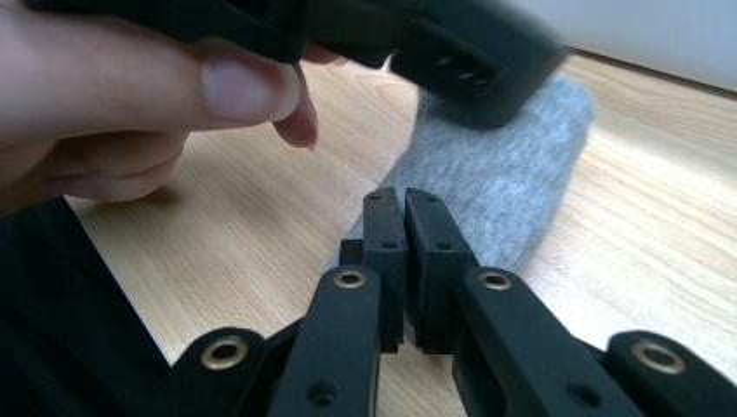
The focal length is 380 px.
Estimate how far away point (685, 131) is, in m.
0.144
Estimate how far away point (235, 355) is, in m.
0.056
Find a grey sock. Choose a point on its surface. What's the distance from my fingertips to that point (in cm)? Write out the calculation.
Where the fingertips would meet: pixel (397, 230), depth ≈ 11.2 cm
Grey sock: pixel (497, 171), depth ≈ 10.2 cm
Ahead = object depth - fingertip depth = 10.2 - 11.2 = -1.0 cm
Right of the fingertips ≈ 2.6 cm
Down from the fingertips ≈ -1.7 cm
Total distance = sqrt(ahead^2 + right^2 + down^2) = sqrt((-1.0)^2 + 2.6^2 + (-1.7)^2) = 3.3 cm
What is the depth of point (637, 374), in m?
0.050
